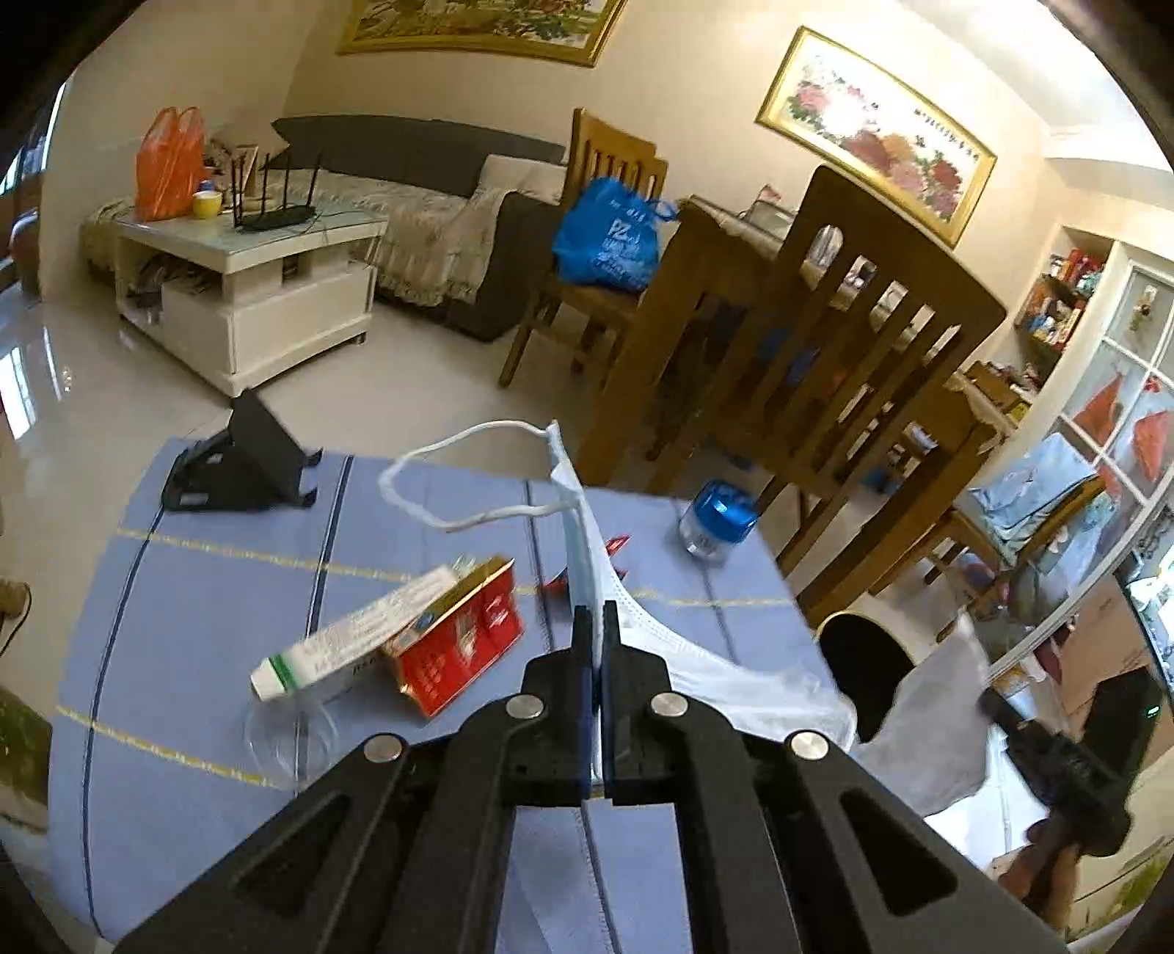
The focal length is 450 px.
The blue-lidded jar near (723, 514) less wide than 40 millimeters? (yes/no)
No

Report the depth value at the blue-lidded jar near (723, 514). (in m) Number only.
0.40

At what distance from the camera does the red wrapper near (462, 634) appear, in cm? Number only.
25

